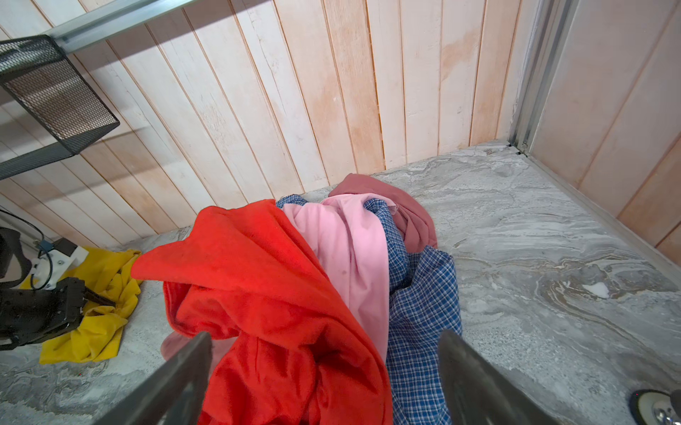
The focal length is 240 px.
Prompt: From the camera, how far is the red garment seen at (265, 280) in millimeters? Roughly is fine.
Response: about 191 millimeters

Prompt: Camera distance of the spot at pixel (153, 18) in millimeters? Roughly is fine.
Response: about 337 millimeters

Prompt: Point to a maroon garment.
Response: (409, 210)

Prompt: Verify: the spot at pixel (304, 149) has smaller depth from the camera than the spot at pixel (250, 304). Yes or no?
Response: no

Prompt: Report the depth value at the blue checked garment. I need it in millimeters. Roughly is fine.
Response: about 225 millimeters

Prompt: Point to a pink garment, then give the depth in millimeters.
Response: (346, 250), 291 millimeters

